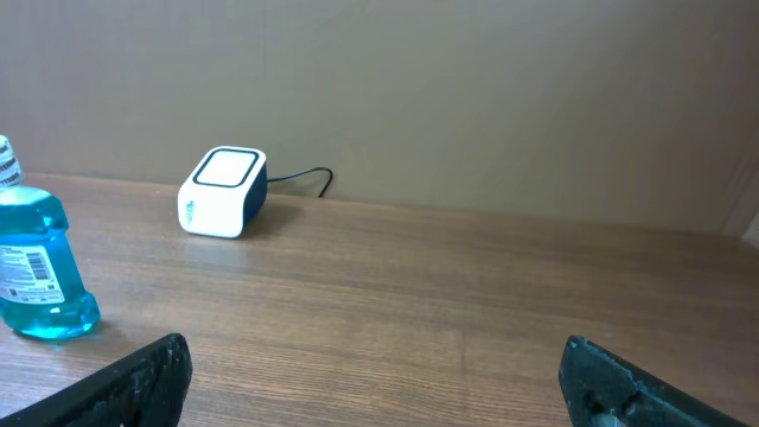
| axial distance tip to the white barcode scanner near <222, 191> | 387 millimetres. |
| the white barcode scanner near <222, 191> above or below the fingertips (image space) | Above. |
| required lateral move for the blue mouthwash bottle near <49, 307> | Left. |
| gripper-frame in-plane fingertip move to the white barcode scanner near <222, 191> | 200 millimetres to the left / 109 millimetres down. |
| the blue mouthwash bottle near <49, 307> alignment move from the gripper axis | 276 millimetres to the left / 135 millimetres down. |
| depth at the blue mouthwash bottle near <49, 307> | 320 millimetres. |
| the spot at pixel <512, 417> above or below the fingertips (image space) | Below. |
